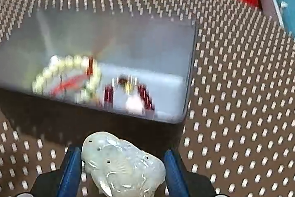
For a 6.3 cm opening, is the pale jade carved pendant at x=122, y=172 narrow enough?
yes
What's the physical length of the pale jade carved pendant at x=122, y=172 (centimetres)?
4.0 cm
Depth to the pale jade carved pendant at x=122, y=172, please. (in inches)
4.3 in
